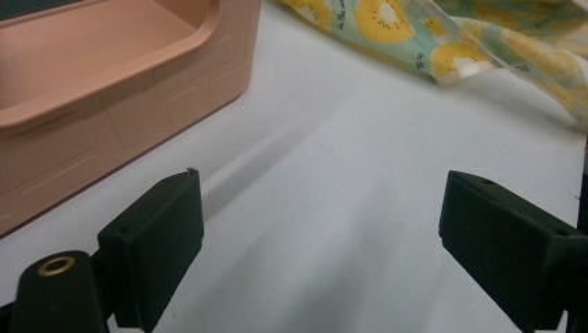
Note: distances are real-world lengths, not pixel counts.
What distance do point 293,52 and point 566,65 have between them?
17.7 cm

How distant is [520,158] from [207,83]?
0.630 ft

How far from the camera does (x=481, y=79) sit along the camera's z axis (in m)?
0.226

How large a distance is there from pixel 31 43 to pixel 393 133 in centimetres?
22.6

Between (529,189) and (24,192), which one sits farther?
(529,189)

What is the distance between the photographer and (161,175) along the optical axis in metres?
0.140

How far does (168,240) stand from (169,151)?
0.089 metres

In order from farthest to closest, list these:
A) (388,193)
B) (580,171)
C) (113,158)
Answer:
(580,171), (388,193), (113,158)

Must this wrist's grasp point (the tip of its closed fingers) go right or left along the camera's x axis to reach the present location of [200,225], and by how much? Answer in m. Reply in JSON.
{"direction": "left", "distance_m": 0.038}

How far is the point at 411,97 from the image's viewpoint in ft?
0.673

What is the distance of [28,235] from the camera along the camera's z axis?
4.59 inches

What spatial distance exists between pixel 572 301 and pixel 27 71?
247 mm

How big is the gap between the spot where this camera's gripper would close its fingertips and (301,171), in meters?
0.043

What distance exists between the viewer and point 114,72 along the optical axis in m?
0.106

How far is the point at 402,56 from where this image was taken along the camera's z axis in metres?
0.220

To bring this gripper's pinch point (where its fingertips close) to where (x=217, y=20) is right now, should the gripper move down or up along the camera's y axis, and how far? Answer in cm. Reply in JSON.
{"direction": "up", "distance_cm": 6.5}

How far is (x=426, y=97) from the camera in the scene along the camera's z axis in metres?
0.207

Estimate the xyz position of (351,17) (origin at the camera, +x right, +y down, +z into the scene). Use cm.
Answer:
(4.4, -11.1, 22.4)

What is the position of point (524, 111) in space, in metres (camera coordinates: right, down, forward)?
(0.166, -0.039, 0.213)

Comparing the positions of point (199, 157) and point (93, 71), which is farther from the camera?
point (93, 71)

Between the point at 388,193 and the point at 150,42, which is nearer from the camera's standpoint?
the point at 388,193

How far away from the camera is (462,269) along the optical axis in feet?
0.448

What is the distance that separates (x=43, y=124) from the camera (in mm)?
97

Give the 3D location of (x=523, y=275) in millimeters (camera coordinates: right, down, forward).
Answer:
(53, 25, 68)

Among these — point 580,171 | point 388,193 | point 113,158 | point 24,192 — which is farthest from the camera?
point 580,171

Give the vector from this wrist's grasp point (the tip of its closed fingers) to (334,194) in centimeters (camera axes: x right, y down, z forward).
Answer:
(1.0, 0.8, 3.7)

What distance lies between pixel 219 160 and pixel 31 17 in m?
0.168
